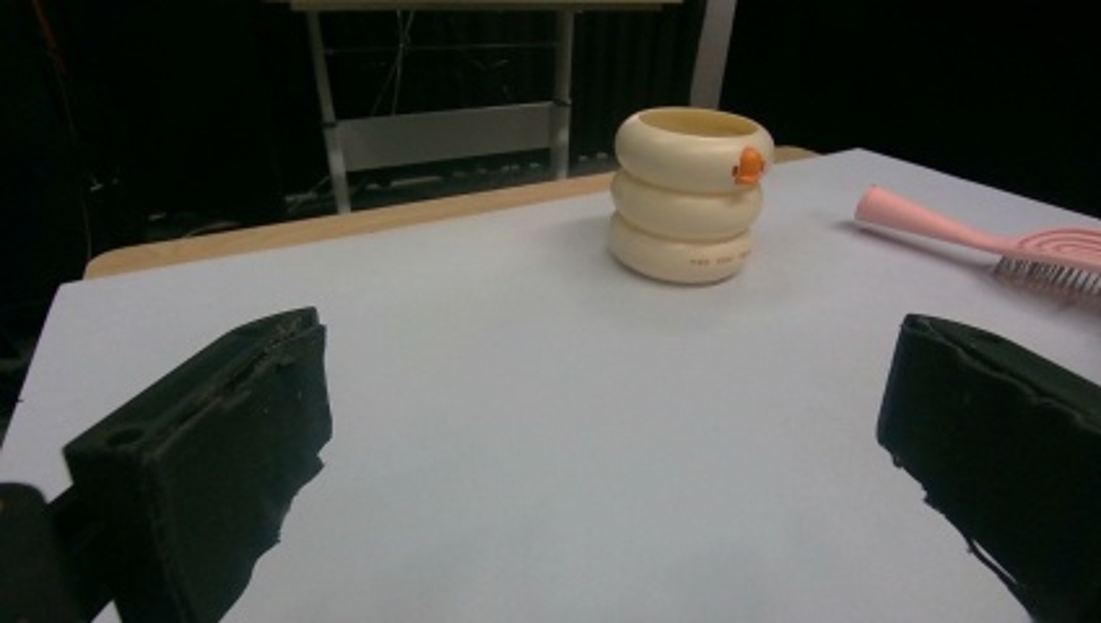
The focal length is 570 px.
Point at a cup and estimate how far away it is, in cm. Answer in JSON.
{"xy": [694, 195], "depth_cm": 35.0}
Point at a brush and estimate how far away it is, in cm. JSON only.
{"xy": [1001, 247], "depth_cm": 40.5}
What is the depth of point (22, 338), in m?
1.276
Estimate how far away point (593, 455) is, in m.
0.250
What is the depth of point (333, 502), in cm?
22.3
